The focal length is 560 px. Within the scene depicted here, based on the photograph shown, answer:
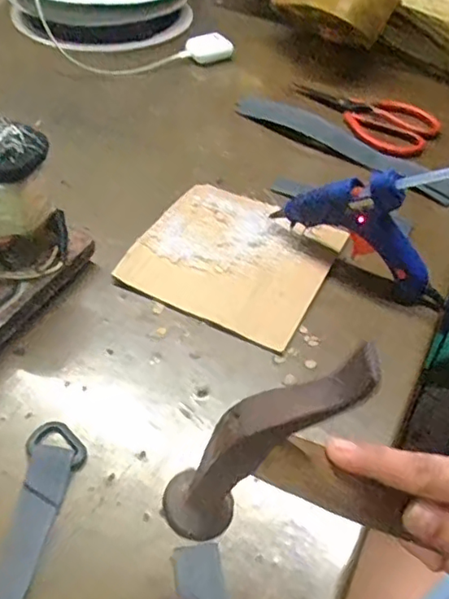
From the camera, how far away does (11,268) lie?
43.4 cm

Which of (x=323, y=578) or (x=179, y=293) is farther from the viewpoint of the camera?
(x=179, y=293)

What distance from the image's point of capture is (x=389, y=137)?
635mm

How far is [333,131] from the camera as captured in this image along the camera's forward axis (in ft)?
2.049

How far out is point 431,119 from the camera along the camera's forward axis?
66.6 centimetres

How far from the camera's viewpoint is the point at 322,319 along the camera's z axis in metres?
0.454

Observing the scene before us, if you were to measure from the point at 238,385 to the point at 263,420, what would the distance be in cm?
18.6

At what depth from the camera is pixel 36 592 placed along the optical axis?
304 millimetres

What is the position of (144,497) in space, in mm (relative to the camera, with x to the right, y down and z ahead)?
(-49, 121, 342)

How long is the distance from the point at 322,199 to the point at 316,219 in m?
0.022

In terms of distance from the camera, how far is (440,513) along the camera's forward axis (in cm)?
23.6

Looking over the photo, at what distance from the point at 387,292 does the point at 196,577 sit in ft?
0.923

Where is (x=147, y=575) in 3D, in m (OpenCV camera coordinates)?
(-0.043, 0.156, 0.314)

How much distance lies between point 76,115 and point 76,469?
441 mm

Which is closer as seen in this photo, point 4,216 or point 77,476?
point 77,476

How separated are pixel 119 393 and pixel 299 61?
614 millimetres

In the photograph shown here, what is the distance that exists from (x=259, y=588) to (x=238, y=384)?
0.137 metres

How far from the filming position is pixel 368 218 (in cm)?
44.7

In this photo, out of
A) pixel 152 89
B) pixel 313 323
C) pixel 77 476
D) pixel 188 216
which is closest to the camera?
pixel 77 476

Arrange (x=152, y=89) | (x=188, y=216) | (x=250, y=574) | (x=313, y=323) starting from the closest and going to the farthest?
(x=250, y=574)
(x=313, y=323)
(x=188, y=216)
(x=152, y=89)

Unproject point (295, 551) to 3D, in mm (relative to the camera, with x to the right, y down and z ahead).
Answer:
(41, 146, 323)

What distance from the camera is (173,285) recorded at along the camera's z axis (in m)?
0.462

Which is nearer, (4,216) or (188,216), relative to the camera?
(4,216)
